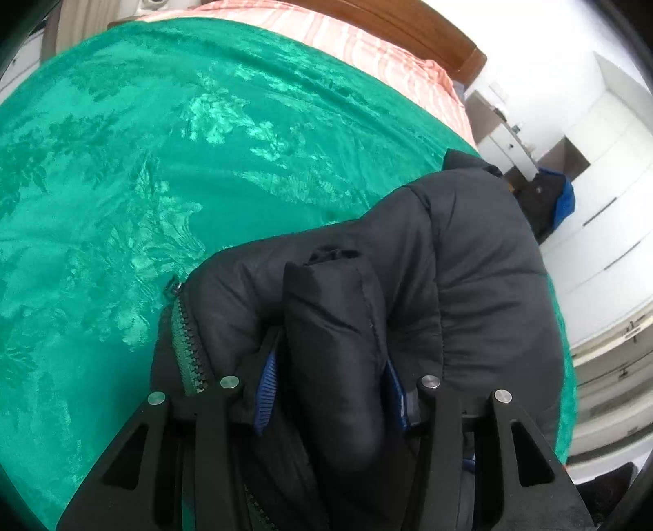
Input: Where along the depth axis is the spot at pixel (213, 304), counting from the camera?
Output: 9.6 cm
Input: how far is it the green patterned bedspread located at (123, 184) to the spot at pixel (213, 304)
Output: 12.5 cm
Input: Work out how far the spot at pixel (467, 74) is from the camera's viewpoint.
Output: 113.7 cm
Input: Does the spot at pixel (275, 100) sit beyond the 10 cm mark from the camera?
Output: Yes
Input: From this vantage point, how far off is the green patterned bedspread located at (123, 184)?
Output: 12.7 cm
